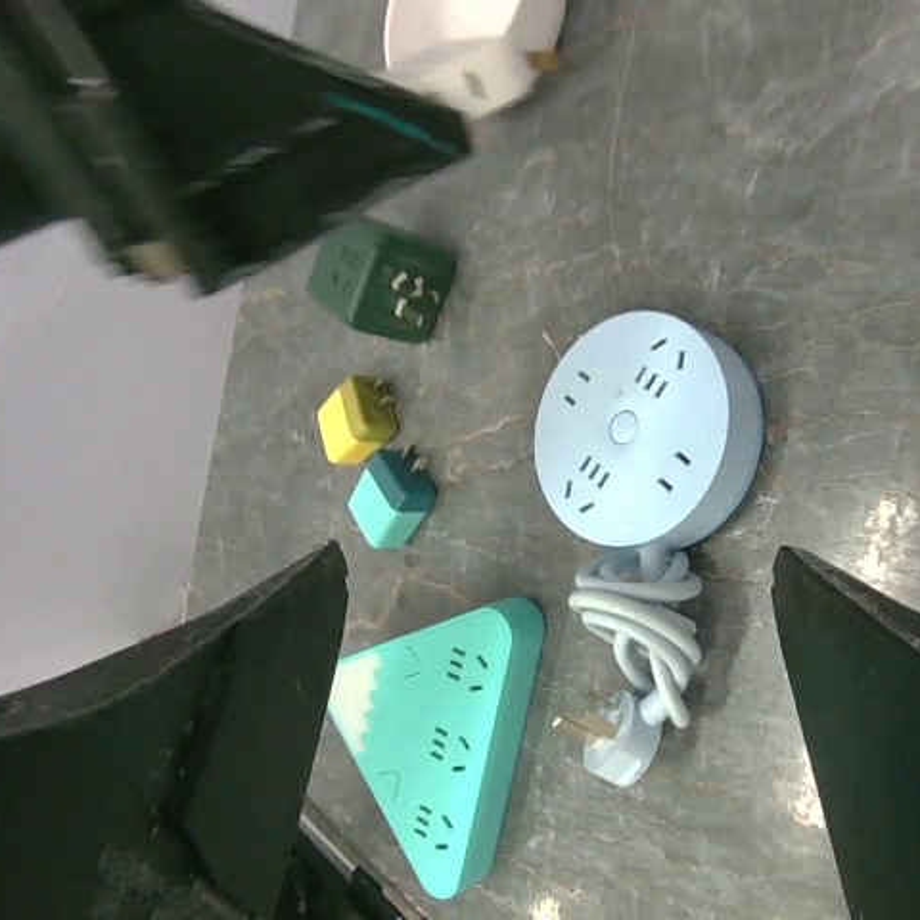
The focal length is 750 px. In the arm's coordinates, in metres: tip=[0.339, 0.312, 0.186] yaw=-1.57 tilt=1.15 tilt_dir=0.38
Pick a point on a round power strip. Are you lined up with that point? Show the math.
Round power strip: at (652, 420)
Going straight down, the gripper lands at: (857, 568)
Gap right in the picture ~ -0.067 m
Gap up in the picture ~ 0.061 m
Picture right, in the arm's axes = (cos(yaw), sin(yaw)) = (cos(-1.57), sin(-1.57)) = (0.001, -1.000)
Picture up, in the arm's axes = (-sin(yaw), cos(yaw)) = (1.000, 0.001)
Move = gap right * picture right + gap up * picture up = -0.067 * (0.001, -1.000) + 0.061 * (1.000, 0.001) = (0.061, 0.067) m
Target = tip + move = (0.339, 0.312) + (0.061, 0.067) = (0.400, 0.379) m
Length of the move = sqrt(0.061**2 + 0.067**2) = 0.091 m
Lined up (within 0.02 m)? 0.091 >= 0.02, so no
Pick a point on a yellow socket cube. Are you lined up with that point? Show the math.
Yellow socket cube: at (357, 422)
Going straight down, the gripper lands at: (857, 568)
Gap right in the picture ~ -0.279 m
Gap up in the picture ~ 0.091 m
Picture right, in the arm's axes = (cos(yaw), sin(yaw)) = (cos(-1.57), sin(-1.57)) = (0.001, -1.000)
Picture up, in the arm's axes = (-sin(yaw), cos(yaw)) = (1.000, 0.001)
Move = gap right * picture right + gap up * picture up = -0.279 * (0.001, -1.000) + 0.091 * (1.000, 0.001) = (0.091, 0.279) m
Target = tip + move = (0.339, 0.312) + (0.091, 0.279) = (0.430, 0.591) m
Length of the move = sqrt(0.091**2 + 0.279**2) = 0.293 m
Lined up (within 0.02 m)? 0.293 >= 0.02, so no
